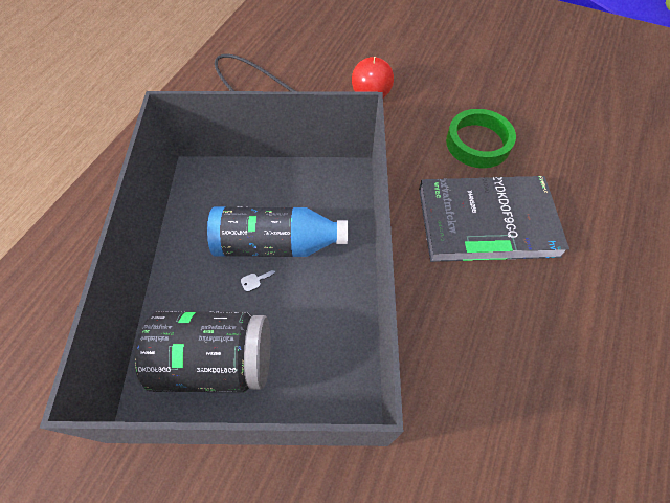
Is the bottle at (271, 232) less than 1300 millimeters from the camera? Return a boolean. true
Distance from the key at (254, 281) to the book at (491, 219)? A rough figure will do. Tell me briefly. Roughly 318 millimeters.
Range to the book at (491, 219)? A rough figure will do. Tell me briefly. 576 millimeters, roughly.
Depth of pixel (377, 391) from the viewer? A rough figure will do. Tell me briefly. 488 millimeters or so.
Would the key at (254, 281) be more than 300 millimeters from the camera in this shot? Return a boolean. true
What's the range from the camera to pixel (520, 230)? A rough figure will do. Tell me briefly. Somewhere near 568 millimeters.
